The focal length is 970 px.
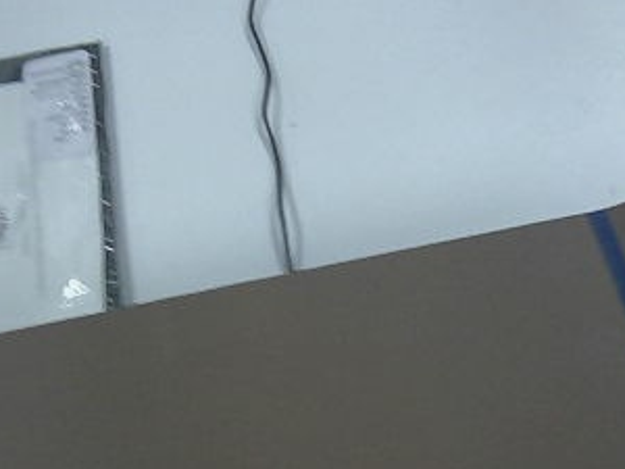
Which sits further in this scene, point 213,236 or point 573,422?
point 213,236

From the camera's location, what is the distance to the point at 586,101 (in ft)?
2.235

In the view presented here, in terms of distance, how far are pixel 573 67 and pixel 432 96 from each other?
0.332ft

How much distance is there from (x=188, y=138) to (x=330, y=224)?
0.123 metres

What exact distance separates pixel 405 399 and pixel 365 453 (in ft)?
0.110

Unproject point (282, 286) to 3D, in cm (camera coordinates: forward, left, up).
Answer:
(50.0, 1.6, -2.7)

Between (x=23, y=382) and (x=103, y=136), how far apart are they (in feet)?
0.831

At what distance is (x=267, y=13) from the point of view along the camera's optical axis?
0.739 metres

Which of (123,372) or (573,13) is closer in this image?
(123,372)

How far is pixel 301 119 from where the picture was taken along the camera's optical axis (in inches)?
27.10

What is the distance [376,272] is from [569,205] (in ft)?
0.644

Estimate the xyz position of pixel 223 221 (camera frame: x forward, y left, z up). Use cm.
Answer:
(64.9, 5.9, 0.8)

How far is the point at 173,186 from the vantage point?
0.665 metres

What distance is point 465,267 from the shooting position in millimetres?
499

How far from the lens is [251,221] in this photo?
647 millimetres

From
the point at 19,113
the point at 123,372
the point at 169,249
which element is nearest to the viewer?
the point at 123,372

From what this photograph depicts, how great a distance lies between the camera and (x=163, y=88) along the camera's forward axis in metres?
0.709

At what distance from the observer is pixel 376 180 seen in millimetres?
658

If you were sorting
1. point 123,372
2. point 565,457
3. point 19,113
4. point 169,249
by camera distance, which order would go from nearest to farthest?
point 565,457
point 123,372
point 169,249
point 19,113

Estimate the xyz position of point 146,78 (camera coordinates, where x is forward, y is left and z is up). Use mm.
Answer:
(714, 121, 113)

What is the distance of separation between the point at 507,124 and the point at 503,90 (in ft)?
0.094

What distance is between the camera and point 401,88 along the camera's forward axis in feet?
2.286
